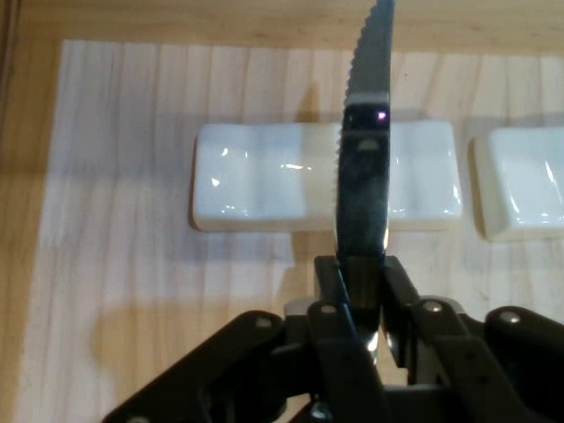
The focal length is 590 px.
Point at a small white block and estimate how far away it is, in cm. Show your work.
Pixel: (519, 161)
Opposite edges: (519, 128), (519, 238)
Size in pixels = 238 - 128 = 110 px
Real size: about 4.4 cm
Depth = focal length * real size / size in pixels = 590 * 4.4 / 110 = 23.6 cm
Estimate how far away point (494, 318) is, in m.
0.13
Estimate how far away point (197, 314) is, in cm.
24.2
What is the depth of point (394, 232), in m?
0.25
